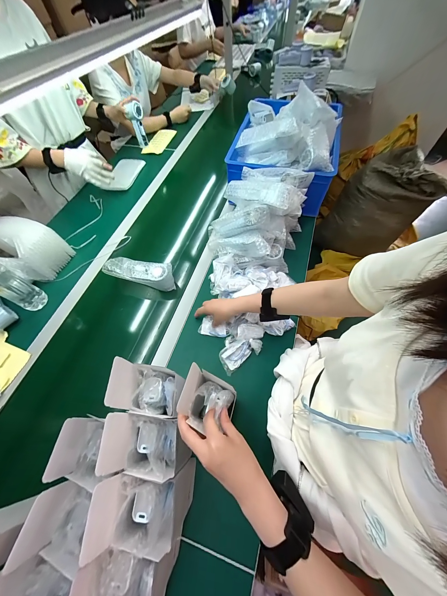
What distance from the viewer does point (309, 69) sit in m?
1.025

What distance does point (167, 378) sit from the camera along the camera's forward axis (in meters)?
0.403

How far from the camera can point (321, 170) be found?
2.118 ft

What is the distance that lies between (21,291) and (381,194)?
1.686 m

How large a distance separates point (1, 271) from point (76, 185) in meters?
0.541

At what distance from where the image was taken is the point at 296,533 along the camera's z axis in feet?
0.845

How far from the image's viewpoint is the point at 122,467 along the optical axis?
1.019 feet

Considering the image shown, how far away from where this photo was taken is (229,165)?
704 mm

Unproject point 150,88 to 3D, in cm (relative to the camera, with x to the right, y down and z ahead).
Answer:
(-42.4, -121.8, 127.4)

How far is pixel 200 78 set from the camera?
3.663ft

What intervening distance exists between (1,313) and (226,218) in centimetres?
68.2

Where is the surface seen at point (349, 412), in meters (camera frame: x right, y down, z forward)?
(0.131, 0.119, 0.229)

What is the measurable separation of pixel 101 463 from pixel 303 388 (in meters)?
0.323

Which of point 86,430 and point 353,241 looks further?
point 353,241

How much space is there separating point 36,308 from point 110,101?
1.124 metres

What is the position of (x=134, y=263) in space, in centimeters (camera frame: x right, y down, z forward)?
(-27.0, -10.3, 66.4)

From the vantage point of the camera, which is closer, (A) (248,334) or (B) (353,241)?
(A) (248,334)

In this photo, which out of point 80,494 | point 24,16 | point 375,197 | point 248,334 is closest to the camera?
point 80,494

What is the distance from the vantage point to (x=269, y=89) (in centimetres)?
116.5

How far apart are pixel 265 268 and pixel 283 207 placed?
7.56 inches

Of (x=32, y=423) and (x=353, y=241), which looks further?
(x=353, y=241)

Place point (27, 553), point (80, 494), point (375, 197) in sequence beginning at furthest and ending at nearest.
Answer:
point (375, 197) > point (80, 494) > point (27, 553)

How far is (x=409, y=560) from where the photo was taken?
0.501ft
